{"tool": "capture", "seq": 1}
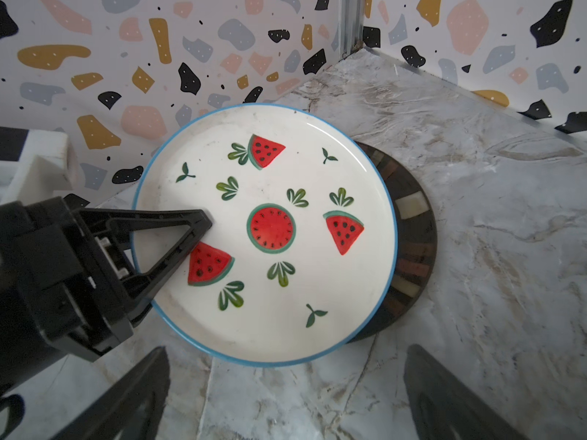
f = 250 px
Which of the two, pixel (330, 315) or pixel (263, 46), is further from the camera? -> pixel (263, 46)
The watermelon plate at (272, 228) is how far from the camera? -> 20.6 cm
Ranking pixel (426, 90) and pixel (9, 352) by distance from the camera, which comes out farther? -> pixel (426, 90)
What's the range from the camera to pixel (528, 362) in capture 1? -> 19.5 cm
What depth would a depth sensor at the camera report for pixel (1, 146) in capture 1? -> 14.4 cm
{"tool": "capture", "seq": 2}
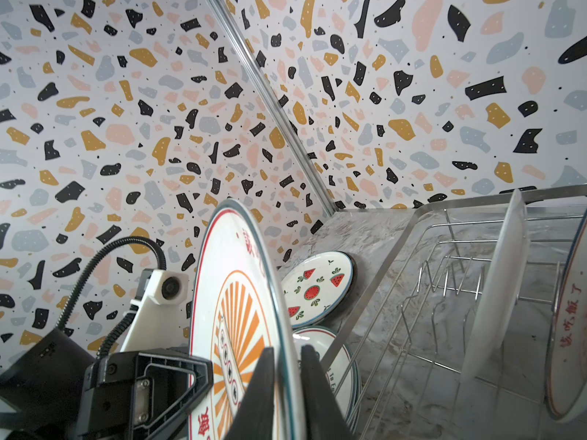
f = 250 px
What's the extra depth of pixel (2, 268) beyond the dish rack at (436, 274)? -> 10.3 cm
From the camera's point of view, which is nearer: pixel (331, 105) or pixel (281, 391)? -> pixel (281, 391)
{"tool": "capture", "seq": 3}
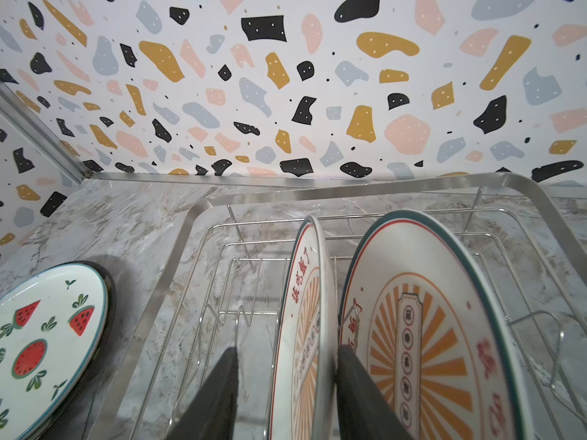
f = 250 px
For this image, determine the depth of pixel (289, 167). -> 43.8 cm
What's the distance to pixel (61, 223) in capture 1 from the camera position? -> 12.1 cm
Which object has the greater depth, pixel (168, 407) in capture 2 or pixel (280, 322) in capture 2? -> pixel (168, 407) in capture 2
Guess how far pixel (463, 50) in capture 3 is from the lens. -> 26.4 cm
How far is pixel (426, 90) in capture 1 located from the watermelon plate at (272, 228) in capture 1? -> 33.5 cm
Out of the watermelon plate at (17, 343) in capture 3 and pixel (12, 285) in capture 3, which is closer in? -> the watermelon plate at (17, 343) in capture 3
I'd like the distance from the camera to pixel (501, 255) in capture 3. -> 28.1 cm
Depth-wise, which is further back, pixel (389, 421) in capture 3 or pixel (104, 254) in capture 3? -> pixel (104, 254) in capture 3
